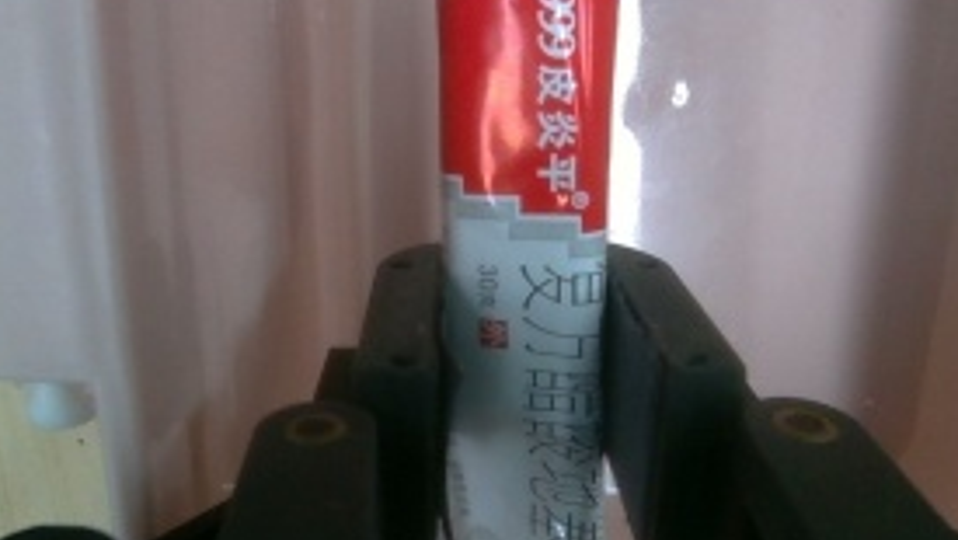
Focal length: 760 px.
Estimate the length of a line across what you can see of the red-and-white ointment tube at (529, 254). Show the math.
True size ~ 1.8 cm
Edge pixels: (448, 253), (605, 256)
Size in pixels = sqrt((605 - 448)**2 + (256 - 253)**2) = 157 px
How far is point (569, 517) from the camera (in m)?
0.09
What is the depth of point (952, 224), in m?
0.19
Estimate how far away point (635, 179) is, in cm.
18.6
